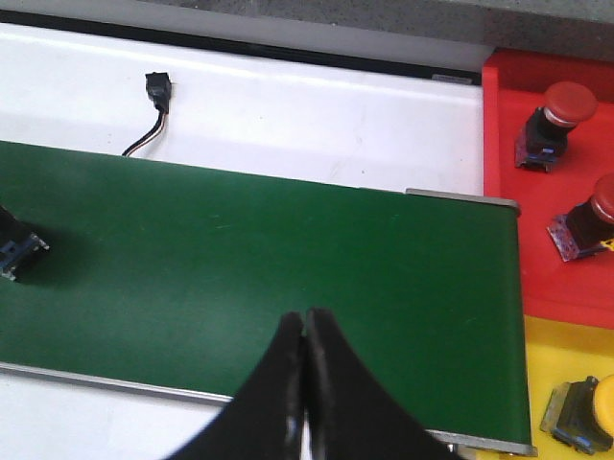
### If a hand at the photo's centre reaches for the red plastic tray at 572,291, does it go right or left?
Right.

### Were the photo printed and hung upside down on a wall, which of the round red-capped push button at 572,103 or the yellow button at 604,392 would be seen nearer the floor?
The round red-capped push button.

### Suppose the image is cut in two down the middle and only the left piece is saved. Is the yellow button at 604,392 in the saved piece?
No.

